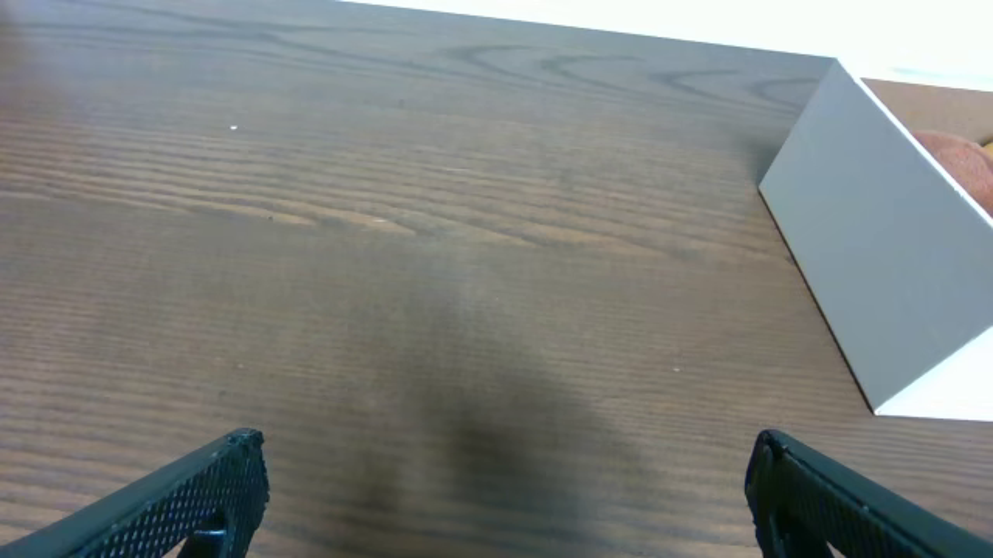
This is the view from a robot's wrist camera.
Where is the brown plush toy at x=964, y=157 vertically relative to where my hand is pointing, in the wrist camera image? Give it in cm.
up 1.7
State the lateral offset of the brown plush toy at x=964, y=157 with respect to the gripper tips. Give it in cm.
right 23.5
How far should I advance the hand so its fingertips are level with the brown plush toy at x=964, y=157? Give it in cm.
18.4
